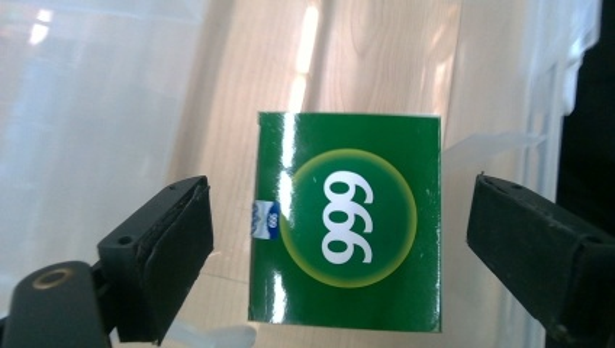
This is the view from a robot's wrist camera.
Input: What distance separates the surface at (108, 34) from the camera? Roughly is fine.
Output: 0.23 metres
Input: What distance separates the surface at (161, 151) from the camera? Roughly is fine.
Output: 0.22 metres
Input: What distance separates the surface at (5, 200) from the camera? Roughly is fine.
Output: 0.23 metres
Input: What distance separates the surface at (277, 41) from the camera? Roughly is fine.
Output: 0.22 metres
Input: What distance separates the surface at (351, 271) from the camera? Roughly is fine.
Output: 0.12 metres
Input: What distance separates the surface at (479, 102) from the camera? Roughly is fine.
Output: 0.20 metres
